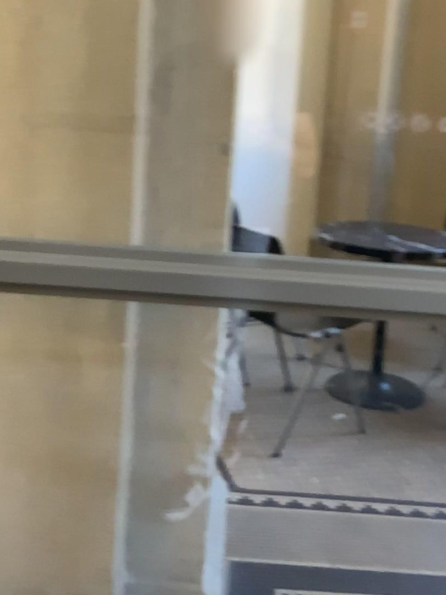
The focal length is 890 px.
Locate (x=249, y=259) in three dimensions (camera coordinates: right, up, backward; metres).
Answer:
(0.04, 0.06, -1.32)

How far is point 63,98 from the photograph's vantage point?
5.37 ft

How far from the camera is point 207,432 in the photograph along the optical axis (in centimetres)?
199

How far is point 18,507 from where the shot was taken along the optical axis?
6.11 ft

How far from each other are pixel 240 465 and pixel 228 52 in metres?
1.82

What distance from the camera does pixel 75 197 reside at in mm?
1685

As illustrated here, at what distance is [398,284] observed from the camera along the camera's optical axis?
50.4 inches

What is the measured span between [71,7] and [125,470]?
3.29 feet

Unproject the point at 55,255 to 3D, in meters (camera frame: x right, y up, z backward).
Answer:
(-0.24, 0.06, -1.29)

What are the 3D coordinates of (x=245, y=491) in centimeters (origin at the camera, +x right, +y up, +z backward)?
(8, -65, -312)

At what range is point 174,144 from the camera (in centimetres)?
185

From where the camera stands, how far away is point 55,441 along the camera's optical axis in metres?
1.82

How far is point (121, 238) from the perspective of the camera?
1.70 meters

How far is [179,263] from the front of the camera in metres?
1.29
